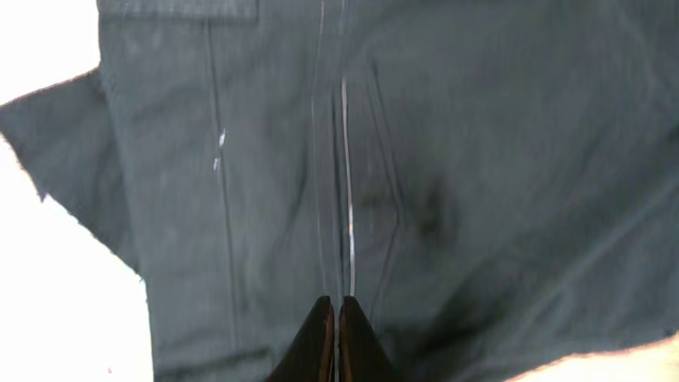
Prompt: The spot at pixel x=202, y=54 or the spot at pixel x=420, y=98, farther from camera? Tell me briefly.
Response: Farther: the spot at pixel x=420, y=98

Prompt: The spot at pixel x=71, y=136 or the spot at pixel x=345, y=341, farther from camera? Tell me briefly.
Response: Farther: the spot at pixel x=71, y=136

Prompt: Checking: how far is the spot at pixel x=307, y=68 from my camera right now? Tell me briefly.
Response: About 0.166 meters.

Prompt: At what distance from the camera does the spot at pixel x=372, y=165 appear? Tell me briefly.
Response: 0.188 meters, roughly.

Prompt: Find the depth of the spot at pixel x=176, y=362. Tell me briefly.
Response: Depth: 0.172 meters.

Prompt: how far away is the spot at pixel x=202, y=54 from the spot at pixel x=176, y=362
Tell me briefly.
Response: Straight line: 0.149 meters.

